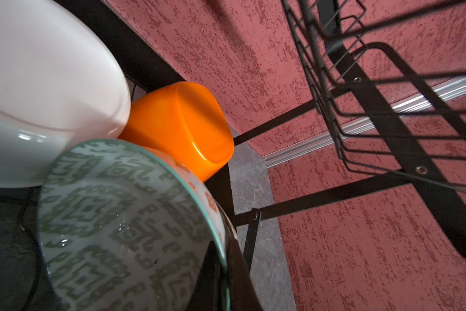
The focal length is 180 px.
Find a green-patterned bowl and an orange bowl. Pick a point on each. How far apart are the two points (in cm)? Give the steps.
Green-patterned bowl: at (109, 214), depth ~ 13.4 cm
Orange bowl: at (182, 124), depth ~ 14.6 cm
Gap in the image plane ~ 8.2 cm
Depth gap = 14.6 - 13.4 = 1.2 cm
Straight-line distance = sqrt(gap in the image plane**2 + depth gap**2) = sqrt(8.2**2 + 1.2**2) = 8.3 cm
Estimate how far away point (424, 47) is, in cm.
38.6
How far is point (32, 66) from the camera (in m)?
0.094
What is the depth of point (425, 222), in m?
0.418
